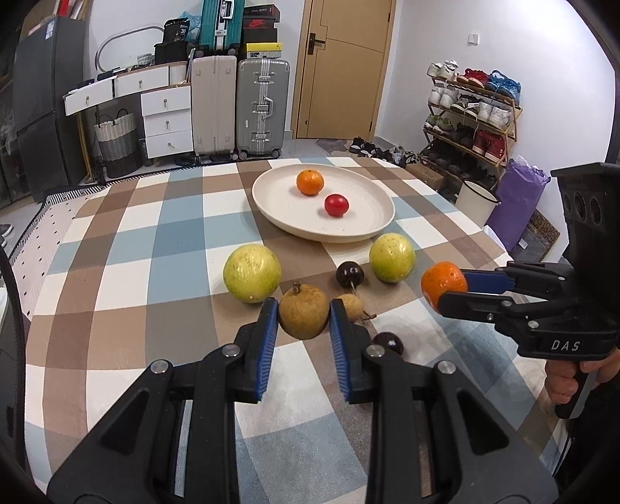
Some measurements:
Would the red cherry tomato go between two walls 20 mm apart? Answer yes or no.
No.
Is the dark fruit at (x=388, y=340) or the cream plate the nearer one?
The dark fruit.
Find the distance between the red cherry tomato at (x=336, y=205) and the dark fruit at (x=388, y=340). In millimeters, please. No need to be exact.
189 mm.
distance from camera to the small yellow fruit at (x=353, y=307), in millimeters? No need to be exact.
186 mm.
